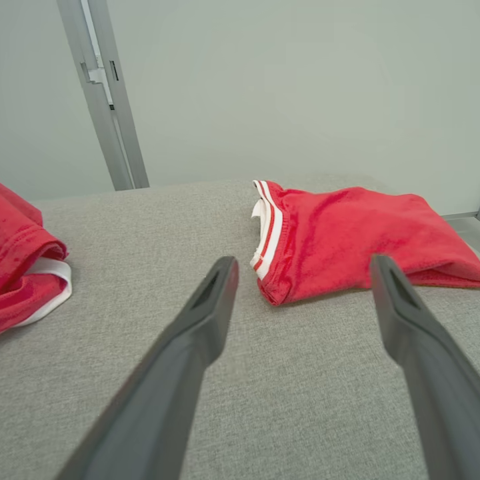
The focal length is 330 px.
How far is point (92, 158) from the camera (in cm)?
68.9
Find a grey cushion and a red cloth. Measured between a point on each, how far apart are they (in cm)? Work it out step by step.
Grey cushion: pixel (305, 414), depth ≈ 19.6 cm
Red cloth: pixel (325, 229), depth ≈ 30.0 cm
Offset in the image plane ≈ 11.6 cm
Depth offset = 30.0 − 19.6 = 10.4 cm
Distance = √(offset in the image plane² + depth offset²) = √(11.6² + 10.4²) = 15.6 cm
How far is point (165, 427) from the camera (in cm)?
6.1
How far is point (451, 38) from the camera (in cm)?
72.9
